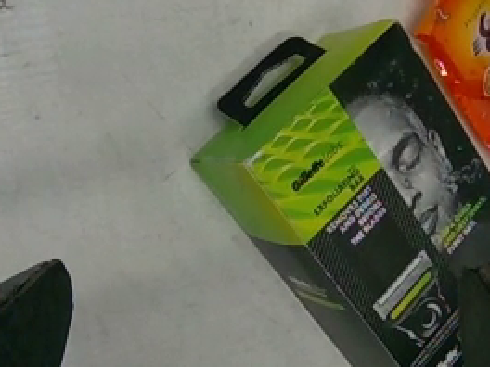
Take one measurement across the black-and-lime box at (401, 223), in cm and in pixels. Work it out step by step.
Real span ≈ 10.5 cm
Edge pixels: (303, 302), (481, 159)
Span in the image = √((481 − 303)² + (302 − 159)²) = 228 px
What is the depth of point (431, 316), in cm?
32.6
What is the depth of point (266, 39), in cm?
34.1
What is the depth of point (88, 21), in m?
0.299
